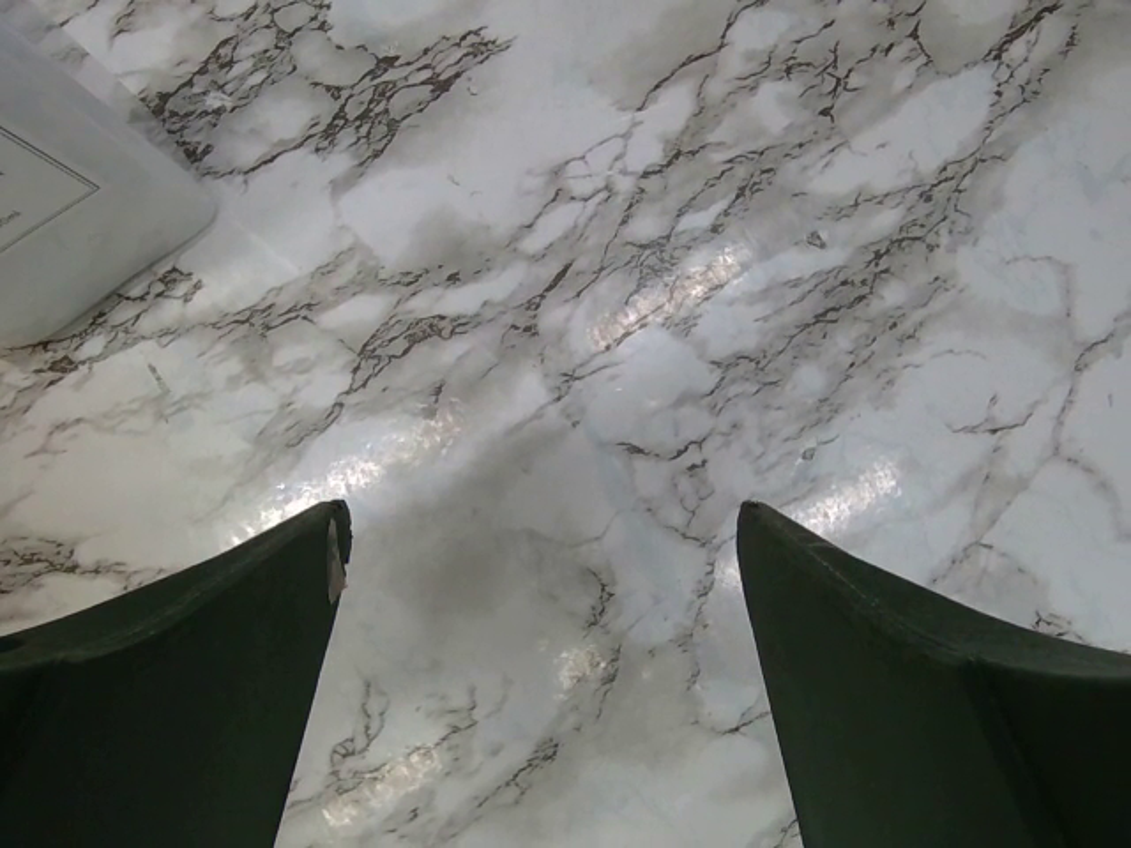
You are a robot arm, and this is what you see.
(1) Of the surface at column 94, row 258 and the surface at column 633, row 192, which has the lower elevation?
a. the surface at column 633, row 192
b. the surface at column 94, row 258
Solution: a
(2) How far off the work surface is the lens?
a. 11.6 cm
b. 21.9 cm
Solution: b
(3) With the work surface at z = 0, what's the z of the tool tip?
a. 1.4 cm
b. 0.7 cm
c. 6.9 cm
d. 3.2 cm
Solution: c
